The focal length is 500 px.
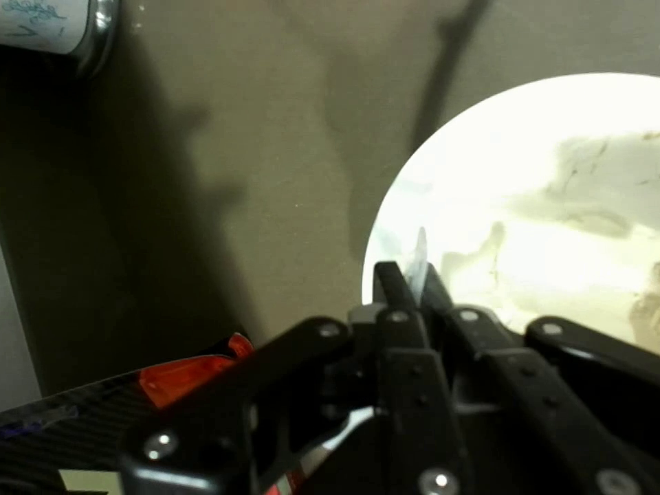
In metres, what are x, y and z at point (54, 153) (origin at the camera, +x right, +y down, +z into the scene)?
(-0.303, -0.103, 0.547)

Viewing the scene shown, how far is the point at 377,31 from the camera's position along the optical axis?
0.956 feet

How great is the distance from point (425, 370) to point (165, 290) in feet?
1.360

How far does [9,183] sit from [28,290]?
120 mm

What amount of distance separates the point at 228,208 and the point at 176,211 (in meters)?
0.077

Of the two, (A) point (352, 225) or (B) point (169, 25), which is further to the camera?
(B) point (169, 25)

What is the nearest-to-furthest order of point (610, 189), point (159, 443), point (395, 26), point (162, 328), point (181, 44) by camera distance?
1. point (159, 443)
2. point (610, 189)
3. point (395, 26)
4. point (181, 44)
5. point (162, 328)

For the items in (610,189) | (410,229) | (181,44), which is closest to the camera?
(610,189)

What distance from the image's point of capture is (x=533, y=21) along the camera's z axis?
23.4 cm

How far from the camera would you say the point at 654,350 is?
0.177m

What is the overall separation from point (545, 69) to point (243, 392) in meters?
0.208

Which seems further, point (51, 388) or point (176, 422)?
point (51, 388)

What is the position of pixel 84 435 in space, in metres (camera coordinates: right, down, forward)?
(-0.140, 0.107, 0.283)

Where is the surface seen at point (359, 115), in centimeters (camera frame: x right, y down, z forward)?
(1.7, -8.0, 30.5)

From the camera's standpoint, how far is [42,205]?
1.691ft

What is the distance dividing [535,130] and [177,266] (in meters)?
0.355

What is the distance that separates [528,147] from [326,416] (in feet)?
0.386

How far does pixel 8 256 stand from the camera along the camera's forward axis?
18.82 inches

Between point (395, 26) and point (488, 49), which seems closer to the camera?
point (488, 49)

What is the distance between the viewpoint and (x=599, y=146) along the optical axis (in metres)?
0.166

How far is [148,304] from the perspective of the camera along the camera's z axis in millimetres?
498

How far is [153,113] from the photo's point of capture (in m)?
0.462

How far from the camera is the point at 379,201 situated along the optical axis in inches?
11.85
